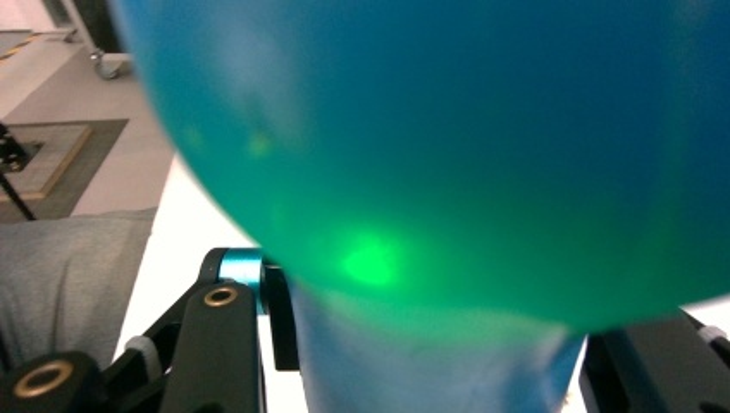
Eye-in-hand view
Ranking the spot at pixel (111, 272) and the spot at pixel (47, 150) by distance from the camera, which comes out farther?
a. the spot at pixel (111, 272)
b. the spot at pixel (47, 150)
b

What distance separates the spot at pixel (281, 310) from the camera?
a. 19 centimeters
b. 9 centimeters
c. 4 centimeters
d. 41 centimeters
b

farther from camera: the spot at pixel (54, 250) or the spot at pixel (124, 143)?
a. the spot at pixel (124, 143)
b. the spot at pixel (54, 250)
a

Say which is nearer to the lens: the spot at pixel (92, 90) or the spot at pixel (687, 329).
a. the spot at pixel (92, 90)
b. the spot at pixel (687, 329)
b

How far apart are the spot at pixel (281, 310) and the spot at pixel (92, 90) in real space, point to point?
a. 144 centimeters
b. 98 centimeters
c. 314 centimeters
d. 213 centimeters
d

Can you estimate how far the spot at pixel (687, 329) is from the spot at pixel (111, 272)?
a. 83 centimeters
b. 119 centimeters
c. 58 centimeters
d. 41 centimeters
d

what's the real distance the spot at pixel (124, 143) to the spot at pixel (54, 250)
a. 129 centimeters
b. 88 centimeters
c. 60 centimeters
a

